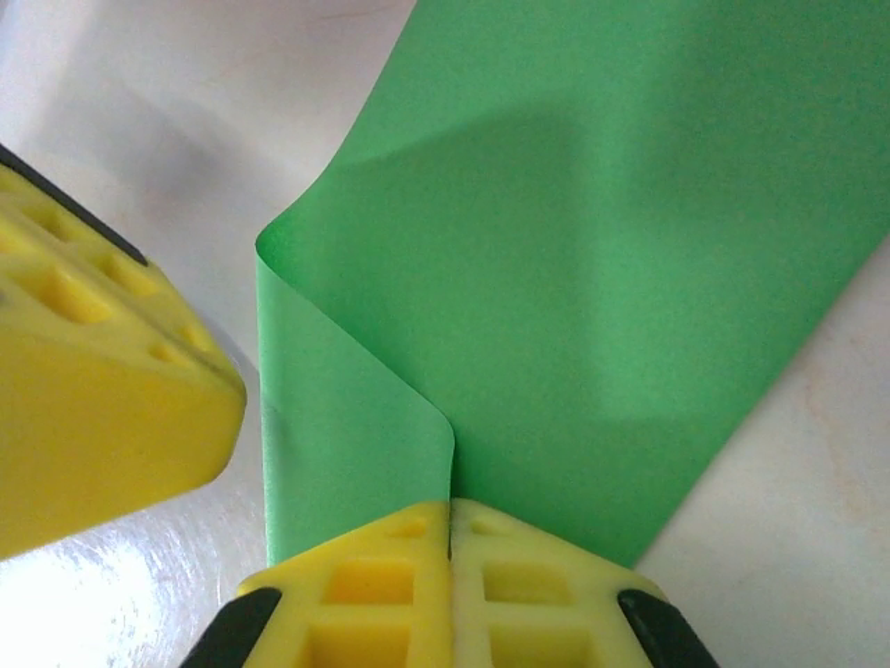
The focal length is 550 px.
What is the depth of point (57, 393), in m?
0.06
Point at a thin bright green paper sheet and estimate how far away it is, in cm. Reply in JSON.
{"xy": [588, 215], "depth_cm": 9.2}
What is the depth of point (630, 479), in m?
0.08
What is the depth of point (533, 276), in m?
0.10
